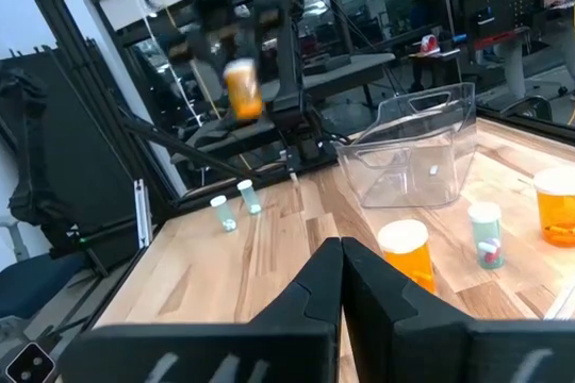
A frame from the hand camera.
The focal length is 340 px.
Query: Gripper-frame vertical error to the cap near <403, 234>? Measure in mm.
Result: Down: 95 mm.
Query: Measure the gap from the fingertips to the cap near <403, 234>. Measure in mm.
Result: About 225 mm.
